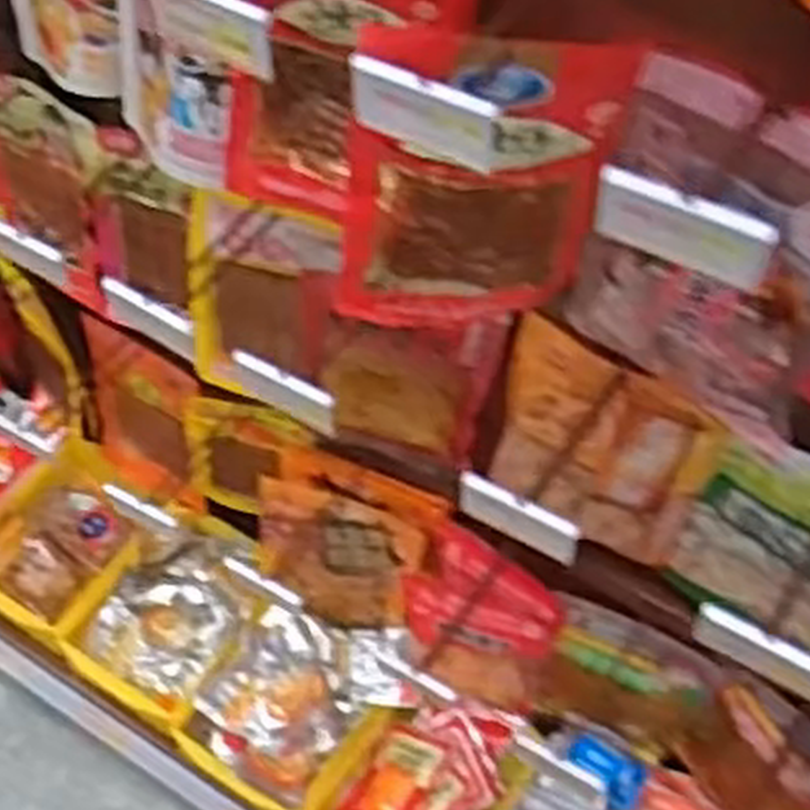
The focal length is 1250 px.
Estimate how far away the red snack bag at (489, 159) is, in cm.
81.9
